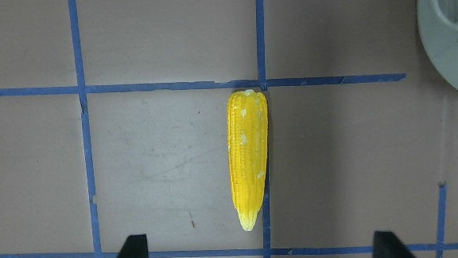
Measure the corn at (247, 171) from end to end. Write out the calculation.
Actual size ≈ 17.8 cm
Endpoints: (247, 90), (247, 230)
Apparent size = 230 - 90 = 140 px
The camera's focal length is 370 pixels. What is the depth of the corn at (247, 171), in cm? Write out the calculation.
Depth = focal length × actual size / apparent size = 370 × 17.8 / 140 = 47.0 cm
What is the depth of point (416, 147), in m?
0.487
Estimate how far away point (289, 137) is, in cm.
49.0
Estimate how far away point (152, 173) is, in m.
0.502
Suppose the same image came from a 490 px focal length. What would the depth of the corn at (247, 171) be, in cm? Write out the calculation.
Depth = focal length × actual size / apparent size = 490 × 17.8 / 140 = 62.3 cm
